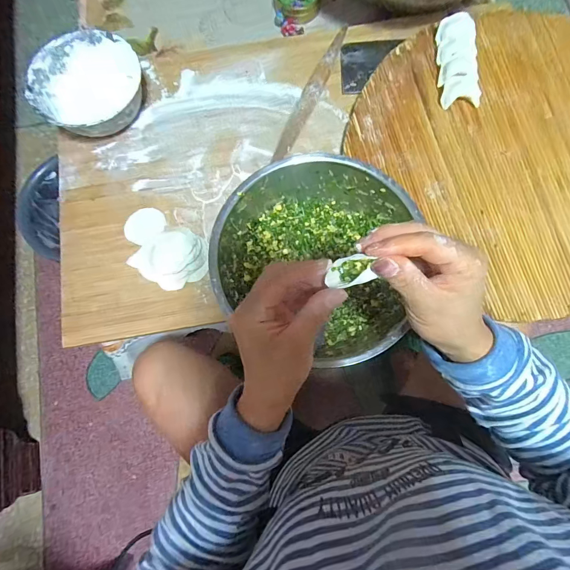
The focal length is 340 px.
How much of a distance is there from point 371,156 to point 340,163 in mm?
106

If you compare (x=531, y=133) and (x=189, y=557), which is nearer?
(x=189, y=557)

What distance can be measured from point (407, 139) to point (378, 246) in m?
0.338

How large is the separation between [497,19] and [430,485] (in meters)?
0.640

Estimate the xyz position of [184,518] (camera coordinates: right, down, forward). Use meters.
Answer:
(-0.085, 0.196, 0.287)

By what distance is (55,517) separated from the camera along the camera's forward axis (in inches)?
34.28

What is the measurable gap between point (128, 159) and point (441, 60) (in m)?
0.492

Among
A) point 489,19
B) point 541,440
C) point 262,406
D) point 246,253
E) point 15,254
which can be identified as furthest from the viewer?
point 15,254

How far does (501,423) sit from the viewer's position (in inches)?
12.53

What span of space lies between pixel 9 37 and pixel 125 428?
1347 mm

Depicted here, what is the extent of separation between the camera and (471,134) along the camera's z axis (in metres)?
0.495

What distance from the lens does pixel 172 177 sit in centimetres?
51.7

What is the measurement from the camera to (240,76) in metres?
0.551

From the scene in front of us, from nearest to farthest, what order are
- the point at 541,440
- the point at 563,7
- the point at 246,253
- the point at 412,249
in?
the point at 412,249 → the point at 541,440 → the point at 246,253 → the point at 563,7

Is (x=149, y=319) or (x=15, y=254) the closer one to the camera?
(x=149, y=319)

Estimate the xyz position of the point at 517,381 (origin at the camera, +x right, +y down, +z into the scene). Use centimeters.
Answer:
(19.4, 8.1, 28.5)

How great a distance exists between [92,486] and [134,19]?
3.490 feet

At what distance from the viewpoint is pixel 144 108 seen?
0.541m

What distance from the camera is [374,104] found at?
1.666 ft

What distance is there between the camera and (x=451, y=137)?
49.4 cm

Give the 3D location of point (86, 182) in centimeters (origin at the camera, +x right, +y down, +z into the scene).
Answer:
(-30.3, -15.6, 51.9)

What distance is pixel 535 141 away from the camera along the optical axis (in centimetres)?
48.6

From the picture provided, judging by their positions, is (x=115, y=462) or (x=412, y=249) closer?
(x=412, y=249)
